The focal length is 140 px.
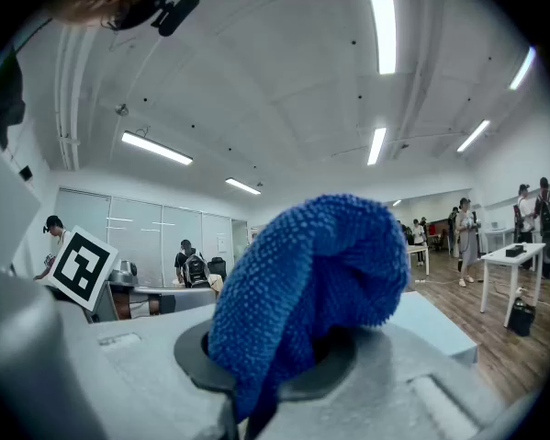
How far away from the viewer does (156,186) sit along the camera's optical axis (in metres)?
2.471

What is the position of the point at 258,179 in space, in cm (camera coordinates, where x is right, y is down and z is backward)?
(-55.1, -136.7, -455.7)

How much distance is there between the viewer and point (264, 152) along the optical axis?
136.22 inches

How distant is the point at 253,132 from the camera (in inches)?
107.23

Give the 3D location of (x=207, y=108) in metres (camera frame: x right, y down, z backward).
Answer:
(-1.170, -2.001, -1.947)

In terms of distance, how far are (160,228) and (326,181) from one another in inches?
184.97

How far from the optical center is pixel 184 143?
8.221ft

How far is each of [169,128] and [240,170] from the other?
85.75 inches

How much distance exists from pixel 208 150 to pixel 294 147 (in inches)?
82.99

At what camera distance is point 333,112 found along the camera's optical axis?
2244 millimetres

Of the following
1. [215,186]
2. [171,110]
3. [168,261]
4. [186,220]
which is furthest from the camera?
[215,186]

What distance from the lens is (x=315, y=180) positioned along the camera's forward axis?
14.462ft

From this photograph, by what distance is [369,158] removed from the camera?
2386 millimetres

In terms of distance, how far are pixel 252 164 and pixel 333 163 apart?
2492 millimetres

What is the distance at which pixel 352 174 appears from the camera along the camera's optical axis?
391.4 centimetres

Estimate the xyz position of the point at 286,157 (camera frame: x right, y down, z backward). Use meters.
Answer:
(0.345, -1.770, -3.744)

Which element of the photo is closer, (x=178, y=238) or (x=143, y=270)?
(x=143, y=270)

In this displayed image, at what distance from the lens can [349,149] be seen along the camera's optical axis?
328.1 cm

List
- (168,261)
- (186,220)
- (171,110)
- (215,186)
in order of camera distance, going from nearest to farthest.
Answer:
1. (171,110)
2. (168,261)
3. (186,220)
4. (215,186)

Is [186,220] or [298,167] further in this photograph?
[298,167]

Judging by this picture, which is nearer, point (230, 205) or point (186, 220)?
point (186, 220)

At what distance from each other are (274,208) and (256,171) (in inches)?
57.69

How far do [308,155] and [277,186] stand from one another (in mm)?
1640
